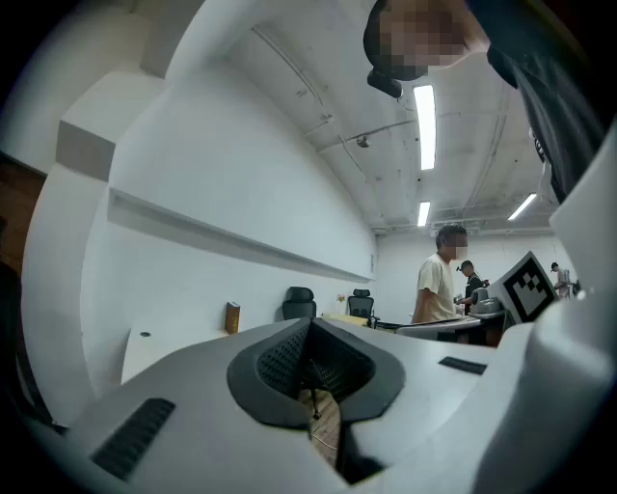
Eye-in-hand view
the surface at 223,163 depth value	87 cm
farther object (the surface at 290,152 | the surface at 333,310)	the surface at 333,310
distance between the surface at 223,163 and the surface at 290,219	79 cm
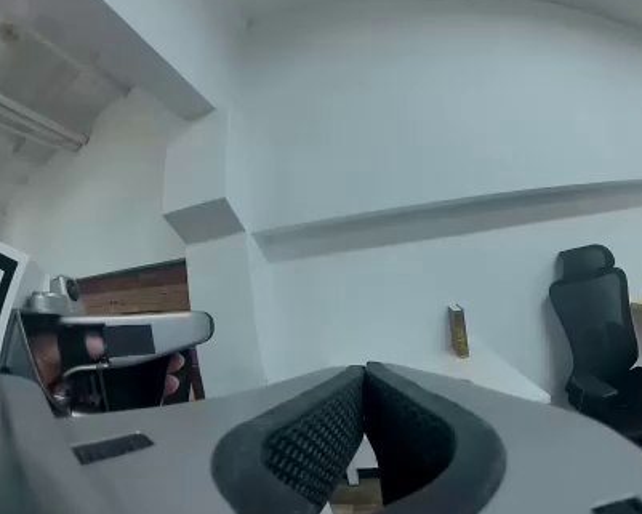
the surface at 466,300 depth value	107 cm
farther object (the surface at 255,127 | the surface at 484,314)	the surface at 255,127
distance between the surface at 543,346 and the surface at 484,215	82 cm
